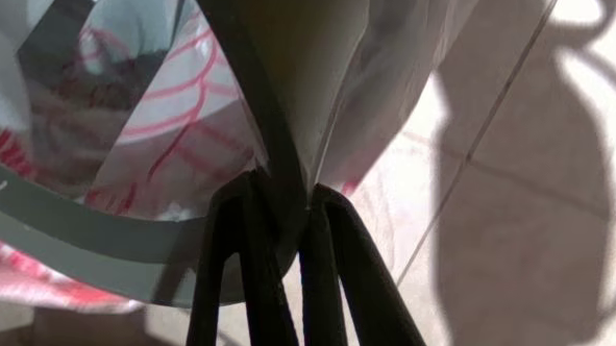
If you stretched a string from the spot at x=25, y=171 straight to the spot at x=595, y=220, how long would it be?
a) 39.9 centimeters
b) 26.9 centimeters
a) 39.9 centimeters
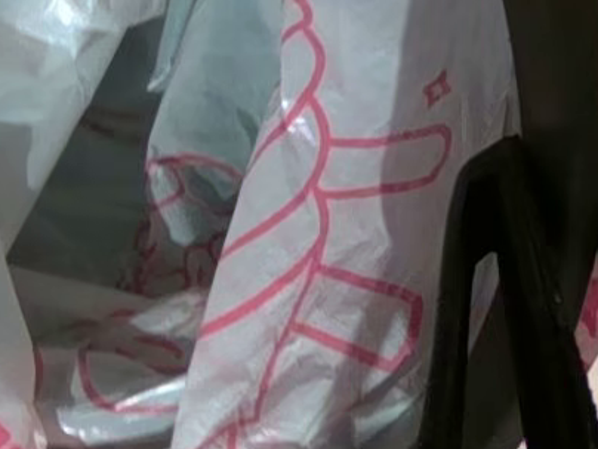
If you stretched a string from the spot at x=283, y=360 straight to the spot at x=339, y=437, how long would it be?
1.8 centimeters.
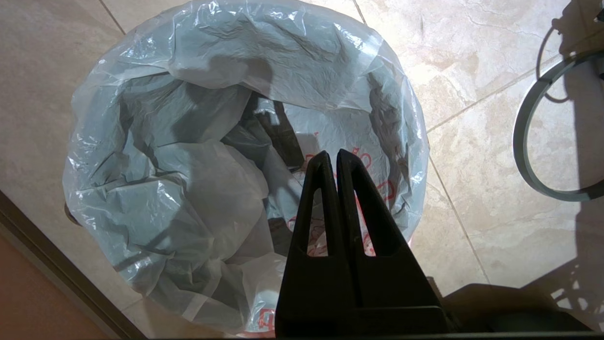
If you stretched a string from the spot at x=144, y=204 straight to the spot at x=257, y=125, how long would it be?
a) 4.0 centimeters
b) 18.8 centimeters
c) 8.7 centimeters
b) 18.8 centimeters
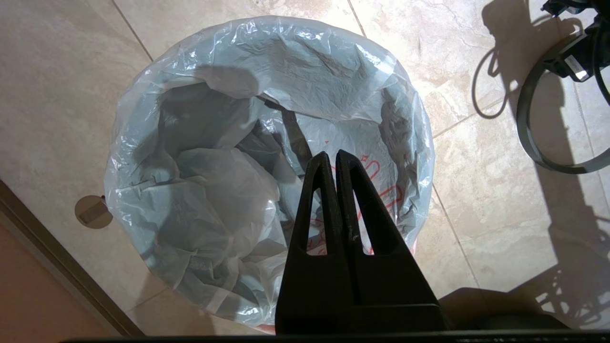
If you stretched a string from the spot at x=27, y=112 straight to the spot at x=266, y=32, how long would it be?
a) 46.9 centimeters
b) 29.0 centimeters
a) 46.9 centimeters
